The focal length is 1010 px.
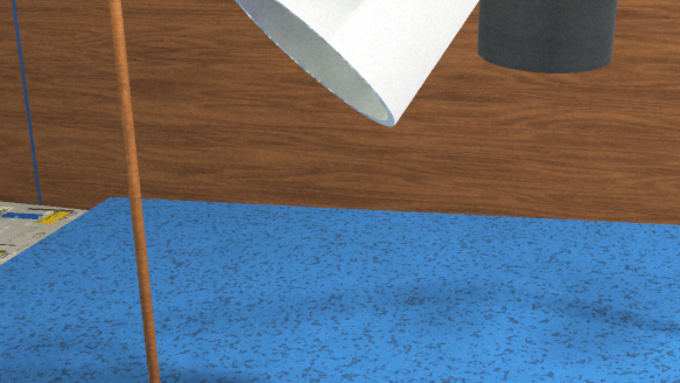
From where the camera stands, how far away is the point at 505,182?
269.4 cm

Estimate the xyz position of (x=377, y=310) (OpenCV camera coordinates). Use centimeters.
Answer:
(3.4, 10.6, 90.3)

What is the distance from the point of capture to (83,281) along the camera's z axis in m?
1.001

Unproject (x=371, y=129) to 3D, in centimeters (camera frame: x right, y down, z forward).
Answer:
(8.8, -17.4, 280.1)

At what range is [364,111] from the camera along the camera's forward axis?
0.339 meters

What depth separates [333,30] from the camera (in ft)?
0.928

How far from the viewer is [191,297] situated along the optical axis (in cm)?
95.2

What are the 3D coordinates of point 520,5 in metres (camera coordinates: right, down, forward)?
(0.101, -0.104, 0.556)

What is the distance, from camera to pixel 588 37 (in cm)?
56.0

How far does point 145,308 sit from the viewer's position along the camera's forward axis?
0.633m

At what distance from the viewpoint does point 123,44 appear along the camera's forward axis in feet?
1.920

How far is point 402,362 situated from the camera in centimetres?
80.4
